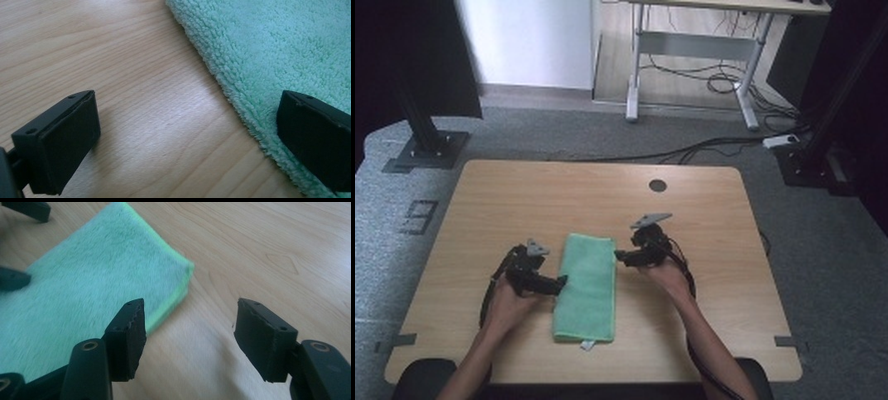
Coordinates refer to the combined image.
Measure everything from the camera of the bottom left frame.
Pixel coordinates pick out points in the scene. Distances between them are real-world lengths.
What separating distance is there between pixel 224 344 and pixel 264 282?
0.214 feet

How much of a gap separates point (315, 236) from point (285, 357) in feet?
0.524

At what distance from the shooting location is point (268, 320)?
7.5 cm

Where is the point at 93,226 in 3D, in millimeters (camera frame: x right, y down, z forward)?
(-86, -78, 188)

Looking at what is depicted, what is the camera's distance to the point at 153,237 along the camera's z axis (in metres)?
0.179

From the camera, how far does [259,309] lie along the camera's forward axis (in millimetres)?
84

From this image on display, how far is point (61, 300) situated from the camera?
0.152 metres

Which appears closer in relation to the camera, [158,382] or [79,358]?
[79,358]

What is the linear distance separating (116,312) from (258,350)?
0.317 ft

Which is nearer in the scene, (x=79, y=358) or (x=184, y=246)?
(x=79, y=358)

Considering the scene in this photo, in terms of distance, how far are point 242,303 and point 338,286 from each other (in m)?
0.110

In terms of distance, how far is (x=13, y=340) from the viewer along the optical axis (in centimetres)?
13.7

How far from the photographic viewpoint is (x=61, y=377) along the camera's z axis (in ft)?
0.199

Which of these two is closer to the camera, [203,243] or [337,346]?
[337,346]

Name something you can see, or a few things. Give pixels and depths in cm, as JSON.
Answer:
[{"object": "towel", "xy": [82, 284], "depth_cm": 15.7}]

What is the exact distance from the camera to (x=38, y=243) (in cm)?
19.2

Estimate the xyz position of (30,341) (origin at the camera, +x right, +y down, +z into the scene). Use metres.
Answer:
(-0.111, 0.031, 0.136)

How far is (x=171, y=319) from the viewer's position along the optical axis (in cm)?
14.1
